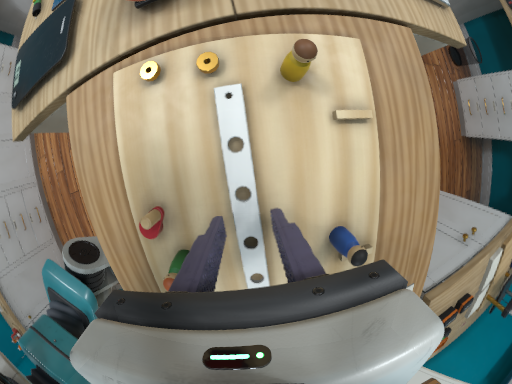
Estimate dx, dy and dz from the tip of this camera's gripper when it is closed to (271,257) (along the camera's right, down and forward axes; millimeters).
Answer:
(28, 51, 39)

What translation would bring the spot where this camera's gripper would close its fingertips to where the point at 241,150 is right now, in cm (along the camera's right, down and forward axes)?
(-0.7, -7.6, 0.2)

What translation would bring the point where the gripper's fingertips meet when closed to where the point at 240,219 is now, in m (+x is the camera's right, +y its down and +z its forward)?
(-0.009, -0.001, 0.018)

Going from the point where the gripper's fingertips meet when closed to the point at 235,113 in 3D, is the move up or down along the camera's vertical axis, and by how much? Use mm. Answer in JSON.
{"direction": "up", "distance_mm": 114}

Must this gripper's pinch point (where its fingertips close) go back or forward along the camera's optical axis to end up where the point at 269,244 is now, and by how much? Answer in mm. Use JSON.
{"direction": "forward", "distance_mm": 35}

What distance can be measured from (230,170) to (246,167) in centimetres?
1.7

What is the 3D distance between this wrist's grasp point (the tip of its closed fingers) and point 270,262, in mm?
77

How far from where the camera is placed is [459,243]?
1.511 ft

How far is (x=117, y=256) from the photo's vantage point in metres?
0.248

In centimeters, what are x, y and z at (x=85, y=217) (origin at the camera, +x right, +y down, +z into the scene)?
(-128.3, 19.2, 111.2)

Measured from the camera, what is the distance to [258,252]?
0.767 ft

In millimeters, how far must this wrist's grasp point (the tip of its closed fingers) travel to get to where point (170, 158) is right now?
114

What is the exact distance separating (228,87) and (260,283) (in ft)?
0.788

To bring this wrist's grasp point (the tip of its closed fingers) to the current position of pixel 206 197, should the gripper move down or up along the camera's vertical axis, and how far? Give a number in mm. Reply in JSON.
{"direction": "up", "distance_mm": 26}

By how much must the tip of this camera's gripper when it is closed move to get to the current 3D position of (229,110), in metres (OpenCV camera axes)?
(-0.020, -0.118, -0.009)

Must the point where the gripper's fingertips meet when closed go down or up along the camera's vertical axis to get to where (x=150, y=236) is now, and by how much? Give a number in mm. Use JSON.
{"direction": "down", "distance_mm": 22}

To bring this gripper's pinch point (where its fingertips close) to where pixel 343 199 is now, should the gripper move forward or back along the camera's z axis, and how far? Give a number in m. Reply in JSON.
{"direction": "forward", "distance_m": 0.026}

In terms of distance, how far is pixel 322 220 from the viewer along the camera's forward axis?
236 mm

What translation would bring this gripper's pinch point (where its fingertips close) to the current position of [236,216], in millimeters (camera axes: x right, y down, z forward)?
(-14, -5, 17)
